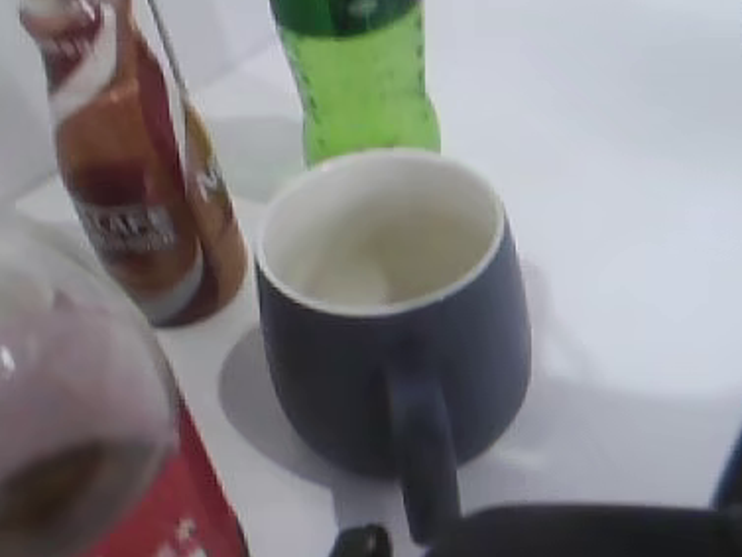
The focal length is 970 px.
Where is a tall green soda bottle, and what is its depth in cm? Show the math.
Pixel: (345, 22)
Opposite edges: (279, 33), (422, 17)
Apparent size = sqrt((422 - 279)^2 + (33 - 17)^2) = 144 px
Real size: about 5.9 cm
Distance from the camera = focal length * real size / apparent size = 970 * 5.9 / 144 = 39.7 cm
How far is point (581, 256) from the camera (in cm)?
40.0
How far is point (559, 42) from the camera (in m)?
0.511
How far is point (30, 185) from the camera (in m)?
0.493
